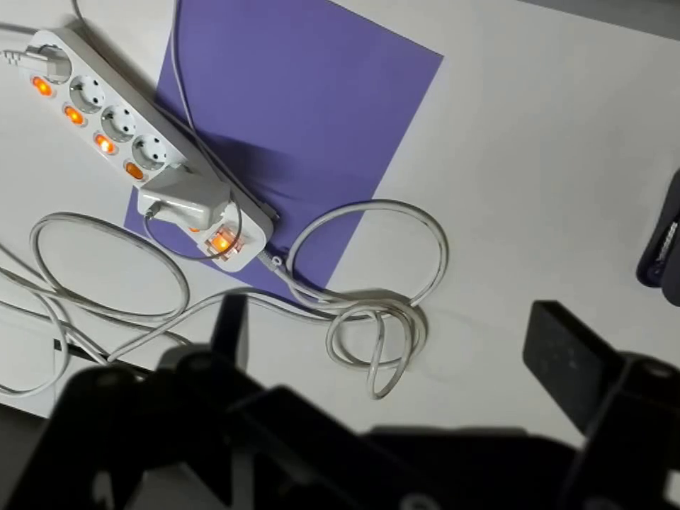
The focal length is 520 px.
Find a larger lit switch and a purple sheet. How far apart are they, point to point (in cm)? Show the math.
Larger lit switch: pixel (221, 243), depth ≈ 58.3 cm
Purple sheet: pixel (304, 93), depth ≈ 53.0 cm
Difference in the image plane ≈ 17.8 cm
Depth difference = 58.3 − 53.0 = 5.3 cm
Total distance = √(difference in the image plane² + depth difference²) = √(17.8² + 5.3²) = 18.6 cm
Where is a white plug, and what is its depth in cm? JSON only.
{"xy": [50, 64], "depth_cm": 51.2}
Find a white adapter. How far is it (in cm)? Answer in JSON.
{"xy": [188, 198], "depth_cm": 49.0}
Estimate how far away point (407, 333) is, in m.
0.623
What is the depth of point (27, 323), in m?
0.760
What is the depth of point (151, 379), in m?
0.118
